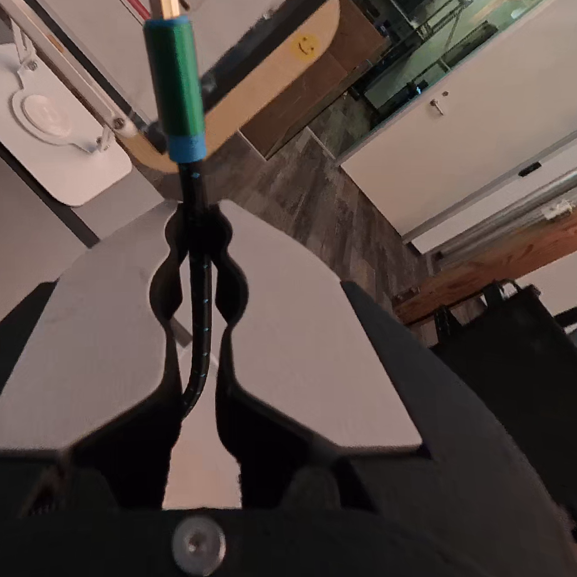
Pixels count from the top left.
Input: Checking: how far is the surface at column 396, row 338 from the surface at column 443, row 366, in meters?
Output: 0.009 meters
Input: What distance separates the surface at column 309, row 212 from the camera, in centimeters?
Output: 300.9 centimeters
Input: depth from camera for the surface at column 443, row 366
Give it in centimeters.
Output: 8.5 centimeters
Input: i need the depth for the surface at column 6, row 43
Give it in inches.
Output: 19.2 inches
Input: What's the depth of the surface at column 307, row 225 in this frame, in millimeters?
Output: 2870 millimeters
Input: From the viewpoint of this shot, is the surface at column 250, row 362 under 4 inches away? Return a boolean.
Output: True
